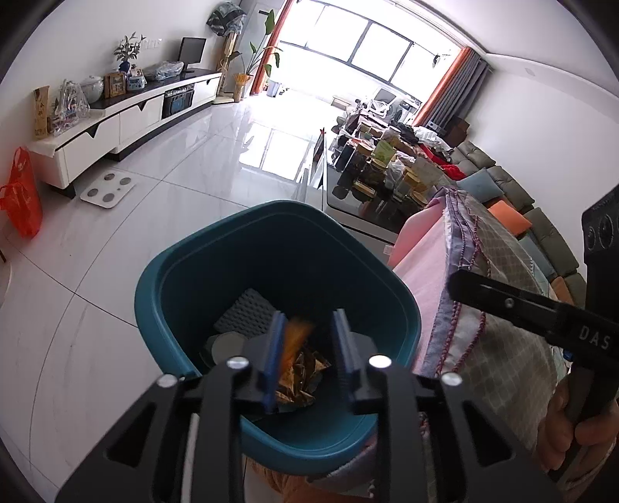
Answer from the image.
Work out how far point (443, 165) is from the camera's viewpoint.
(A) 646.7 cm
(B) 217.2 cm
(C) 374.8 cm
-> B
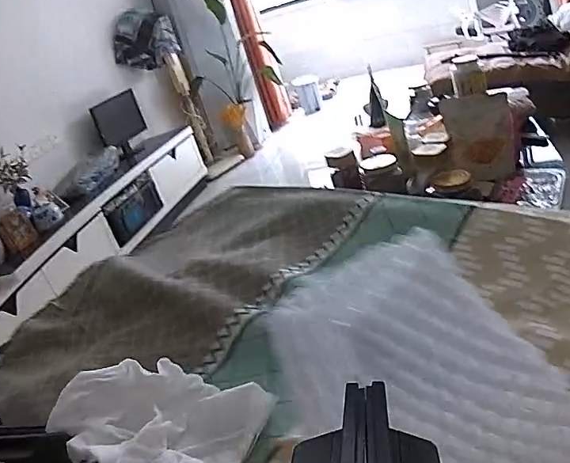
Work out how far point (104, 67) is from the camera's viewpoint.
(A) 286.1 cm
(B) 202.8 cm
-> A
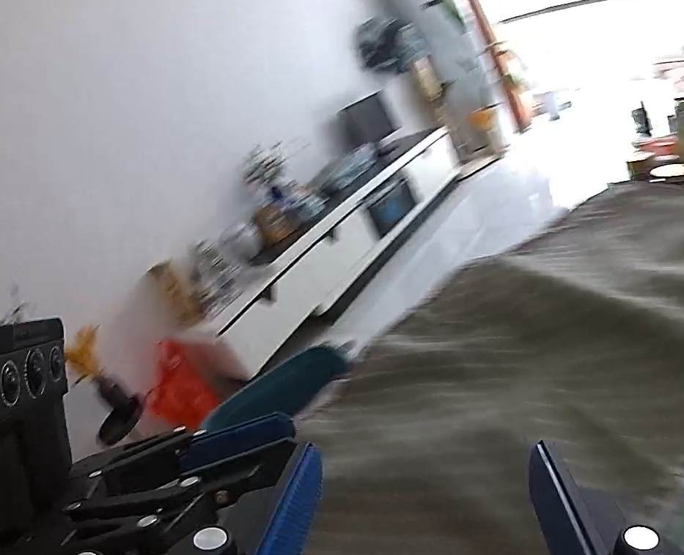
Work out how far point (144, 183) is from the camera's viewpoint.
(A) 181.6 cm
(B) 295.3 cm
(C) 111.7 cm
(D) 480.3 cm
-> A
